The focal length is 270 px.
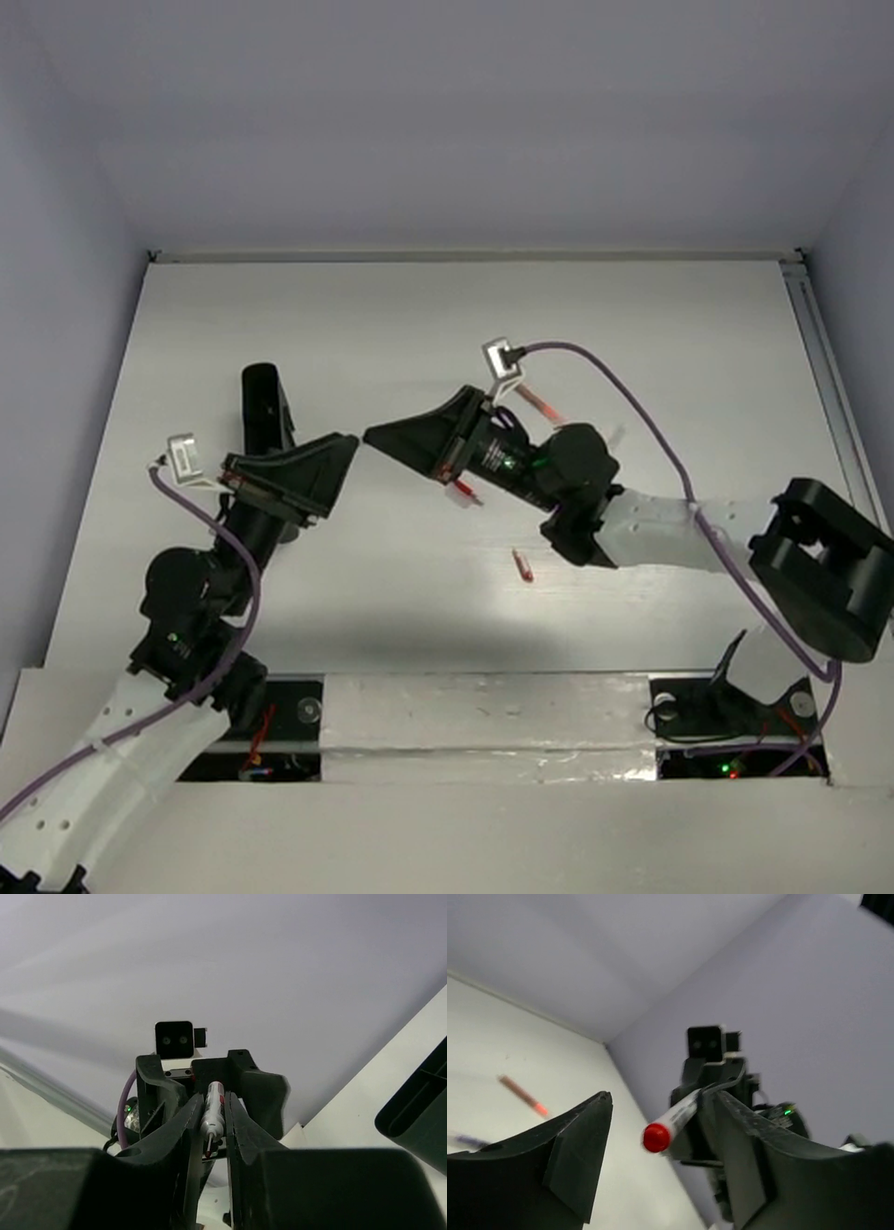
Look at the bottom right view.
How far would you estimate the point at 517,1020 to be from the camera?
645 mm

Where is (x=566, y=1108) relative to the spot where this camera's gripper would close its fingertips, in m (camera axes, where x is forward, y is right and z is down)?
(0.434, -0.222, 0.074)

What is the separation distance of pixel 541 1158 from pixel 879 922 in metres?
1.083

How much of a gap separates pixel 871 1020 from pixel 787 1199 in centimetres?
90.0

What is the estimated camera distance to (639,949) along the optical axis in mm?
811

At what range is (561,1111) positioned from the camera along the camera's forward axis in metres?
0.566

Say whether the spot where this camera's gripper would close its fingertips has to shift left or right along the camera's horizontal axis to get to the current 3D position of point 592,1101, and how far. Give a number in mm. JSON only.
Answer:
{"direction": "left", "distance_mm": 31}

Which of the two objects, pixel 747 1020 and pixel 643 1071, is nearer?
pixel 747 1020

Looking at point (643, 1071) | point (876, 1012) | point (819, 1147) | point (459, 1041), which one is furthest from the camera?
point (643, 1071)

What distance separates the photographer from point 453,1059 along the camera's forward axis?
1.388 feet

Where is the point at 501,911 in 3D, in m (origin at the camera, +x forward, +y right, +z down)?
(0.555, -0.352, -0.316)

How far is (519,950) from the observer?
0.638m

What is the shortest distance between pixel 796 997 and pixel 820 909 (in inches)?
12.17

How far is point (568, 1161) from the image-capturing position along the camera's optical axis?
0.299 feet

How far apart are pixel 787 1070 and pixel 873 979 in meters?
0.356

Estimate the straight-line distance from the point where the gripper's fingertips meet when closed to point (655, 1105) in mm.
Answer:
827

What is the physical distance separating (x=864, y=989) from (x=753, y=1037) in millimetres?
339

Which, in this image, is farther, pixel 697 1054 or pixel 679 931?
pixel 679 931

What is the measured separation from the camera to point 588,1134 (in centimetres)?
11.2

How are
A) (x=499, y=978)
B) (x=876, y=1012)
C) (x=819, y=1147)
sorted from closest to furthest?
1. (x=819, y=1147)
2. (x=499, y=978)
3. (x=876, y=1012)

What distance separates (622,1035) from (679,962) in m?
0.352

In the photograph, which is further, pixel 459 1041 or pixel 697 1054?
pixel 459 1041

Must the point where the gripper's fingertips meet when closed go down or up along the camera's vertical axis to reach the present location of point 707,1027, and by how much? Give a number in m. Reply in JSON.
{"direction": "up", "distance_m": 0.059}

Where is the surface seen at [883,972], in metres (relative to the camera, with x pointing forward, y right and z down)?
(0.777, 0.608, -0.270)

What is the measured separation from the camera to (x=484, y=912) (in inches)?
21.32

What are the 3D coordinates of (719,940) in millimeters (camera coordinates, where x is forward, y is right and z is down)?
(958, 167, -441)

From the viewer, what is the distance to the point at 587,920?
66.3 cm
